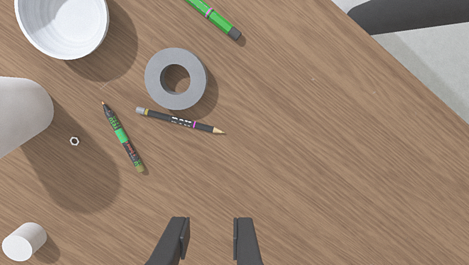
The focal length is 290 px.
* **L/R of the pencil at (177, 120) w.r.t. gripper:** left
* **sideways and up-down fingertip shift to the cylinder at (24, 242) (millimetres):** left: 241, down: 139
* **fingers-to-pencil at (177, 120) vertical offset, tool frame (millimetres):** up: 6
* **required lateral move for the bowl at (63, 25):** left
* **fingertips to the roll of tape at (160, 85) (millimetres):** left: 68, up: 45, forward: 194
